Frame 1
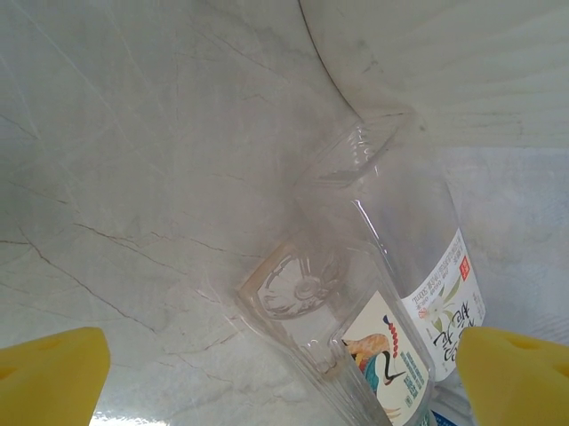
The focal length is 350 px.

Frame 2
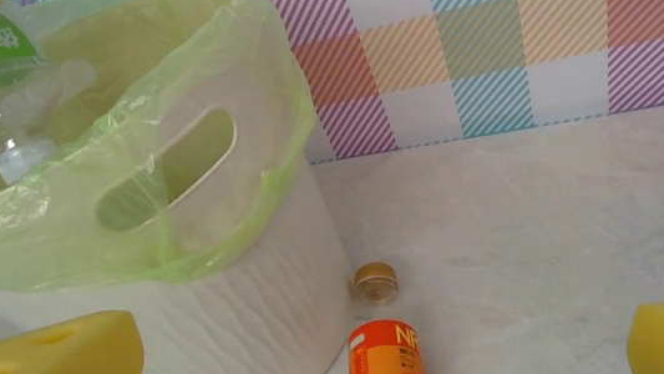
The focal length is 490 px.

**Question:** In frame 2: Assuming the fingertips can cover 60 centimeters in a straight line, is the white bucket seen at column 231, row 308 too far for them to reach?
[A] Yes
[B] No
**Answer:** B

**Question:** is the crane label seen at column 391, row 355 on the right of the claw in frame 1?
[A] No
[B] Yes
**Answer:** B

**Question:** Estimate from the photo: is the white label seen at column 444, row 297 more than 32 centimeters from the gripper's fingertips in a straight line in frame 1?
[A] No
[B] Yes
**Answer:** A

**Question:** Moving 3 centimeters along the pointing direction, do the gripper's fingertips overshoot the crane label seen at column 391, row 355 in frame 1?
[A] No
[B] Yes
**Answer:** A

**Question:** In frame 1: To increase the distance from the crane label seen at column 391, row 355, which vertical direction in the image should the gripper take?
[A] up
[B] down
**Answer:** A

